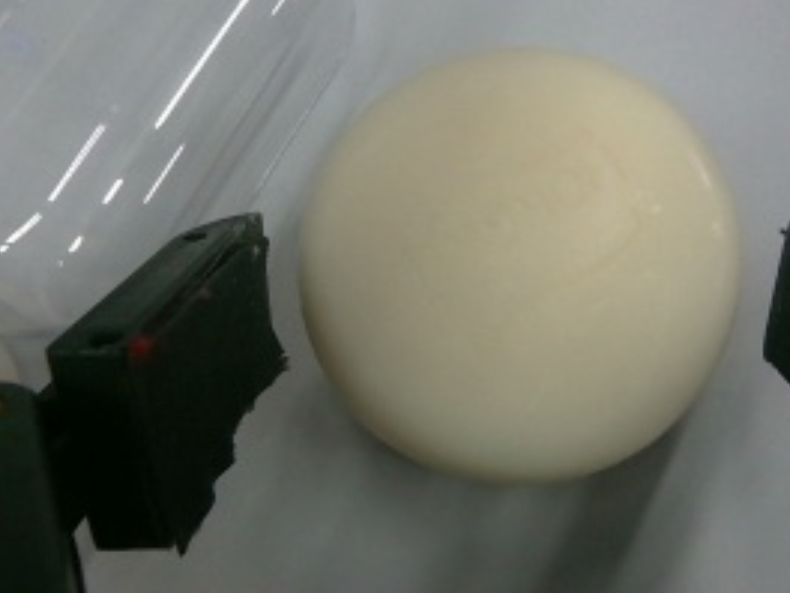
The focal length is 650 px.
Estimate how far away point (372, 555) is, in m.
0.115
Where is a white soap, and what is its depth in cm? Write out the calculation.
Pixel: (519, 232)
Endpoints: (303, 266), (737, 266)
Size in the image = 737 − 303 = 434 px
True size ≈ 6.0 cm
Distance = focal length × true size / size in the image = 650 × 6.0 / 434 = 9.0 cm
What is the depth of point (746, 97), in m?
0.133
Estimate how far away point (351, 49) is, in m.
0.135
